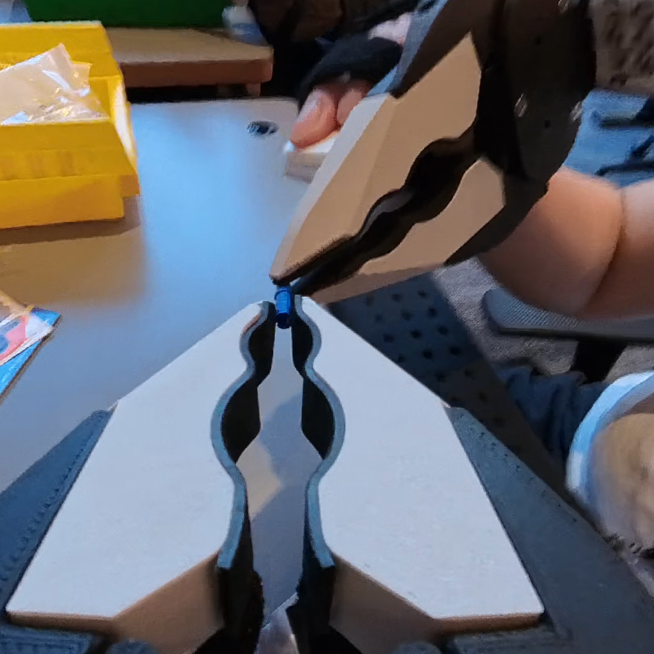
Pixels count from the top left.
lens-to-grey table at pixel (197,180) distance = 58.9 cm.
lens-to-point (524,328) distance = 64.2 cm.
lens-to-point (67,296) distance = 44.4 cm.
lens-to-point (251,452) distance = 36.7 cm.
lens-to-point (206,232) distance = 53.1 cm.
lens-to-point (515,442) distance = 37.8 cm.
